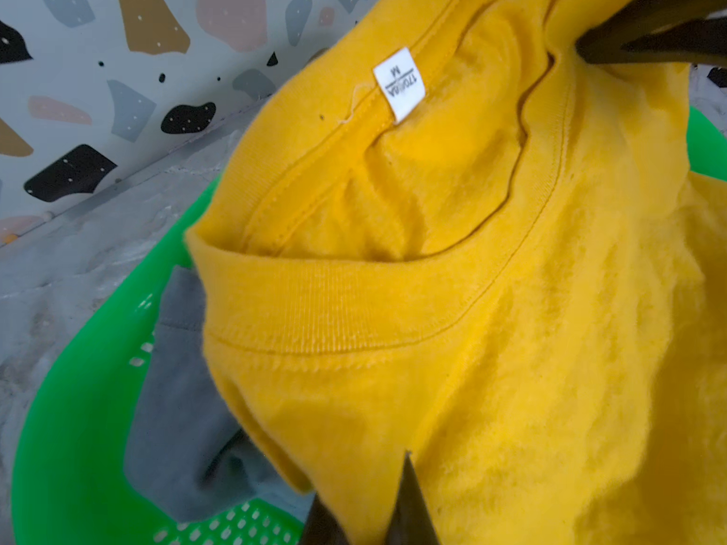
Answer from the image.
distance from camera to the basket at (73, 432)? Around 13.0 centimetres.
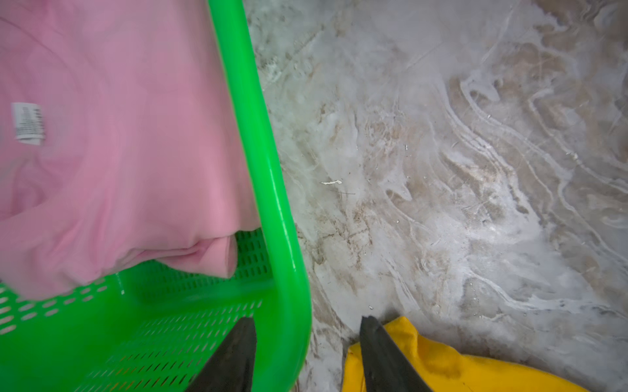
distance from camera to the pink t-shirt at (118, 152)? Around 17.9 centimetres.
